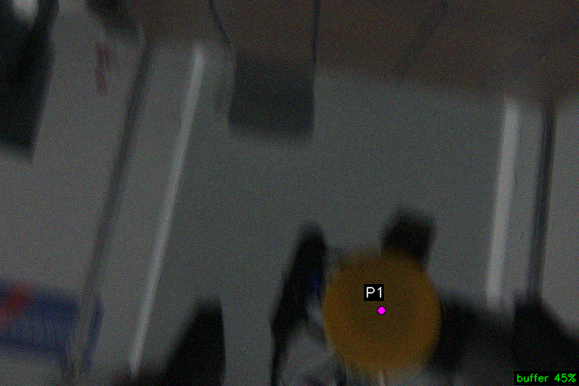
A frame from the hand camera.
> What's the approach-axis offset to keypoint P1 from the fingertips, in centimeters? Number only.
5.3
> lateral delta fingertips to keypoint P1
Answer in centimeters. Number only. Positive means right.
+1.1
